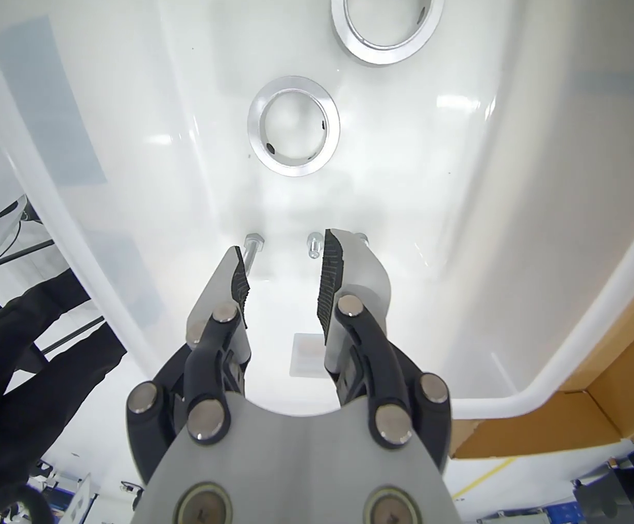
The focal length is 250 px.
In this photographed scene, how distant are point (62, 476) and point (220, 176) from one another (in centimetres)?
804.3

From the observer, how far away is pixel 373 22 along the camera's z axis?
110 mm

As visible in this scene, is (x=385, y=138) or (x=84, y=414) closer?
(x=385, y=138)

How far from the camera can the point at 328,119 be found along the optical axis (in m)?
0.131

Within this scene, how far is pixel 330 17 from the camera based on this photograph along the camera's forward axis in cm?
11.0

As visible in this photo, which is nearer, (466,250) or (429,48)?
(429,48)

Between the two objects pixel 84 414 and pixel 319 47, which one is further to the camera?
pixel 84 414

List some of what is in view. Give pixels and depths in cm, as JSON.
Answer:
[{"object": "tray", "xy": [501, 195], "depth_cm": 15.9}]

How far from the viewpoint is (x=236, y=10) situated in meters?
0.108

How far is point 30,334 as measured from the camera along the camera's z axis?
27.41 inches

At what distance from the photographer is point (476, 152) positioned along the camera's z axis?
0.146 meters

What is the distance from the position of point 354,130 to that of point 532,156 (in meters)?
0.103

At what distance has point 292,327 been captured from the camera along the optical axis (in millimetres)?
244

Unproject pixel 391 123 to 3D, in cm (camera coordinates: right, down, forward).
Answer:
(4.1, -7.8, 13.8)

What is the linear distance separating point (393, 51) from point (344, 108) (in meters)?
0.034

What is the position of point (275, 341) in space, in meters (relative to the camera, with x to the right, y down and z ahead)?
(-0.046, 0.082, 0.258)

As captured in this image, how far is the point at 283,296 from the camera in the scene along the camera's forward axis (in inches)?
8.64

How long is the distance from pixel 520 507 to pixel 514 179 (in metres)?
5.992
